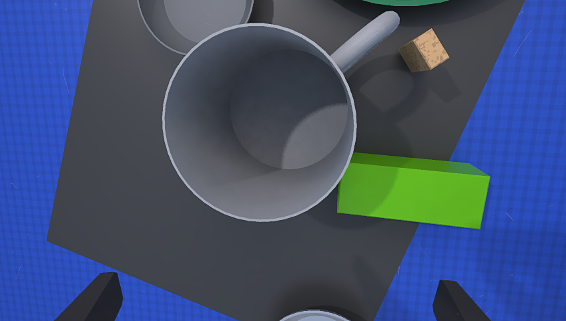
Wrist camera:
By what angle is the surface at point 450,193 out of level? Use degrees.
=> 0
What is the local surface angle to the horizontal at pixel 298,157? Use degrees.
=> 0
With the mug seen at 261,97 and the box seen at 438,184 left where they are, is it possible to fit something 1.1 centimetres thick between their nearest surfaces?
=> Nope
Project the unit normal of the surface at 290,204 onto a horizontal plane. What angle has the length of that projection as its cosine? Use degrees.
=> 0
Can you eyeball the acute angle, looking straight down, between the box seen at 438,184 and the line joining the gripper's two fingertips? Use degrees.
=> 3
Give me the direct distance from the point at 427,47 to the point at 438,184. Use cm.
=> 8.6
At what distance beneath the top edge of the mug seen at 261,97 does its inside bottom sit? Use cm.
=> 10.7
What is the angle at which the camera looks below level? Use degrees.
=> 75
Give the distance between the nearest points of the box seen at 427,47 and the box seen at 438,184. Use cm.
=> 6.1
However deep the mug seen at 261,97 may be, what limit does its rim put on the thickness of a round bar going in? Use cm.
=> 9.1
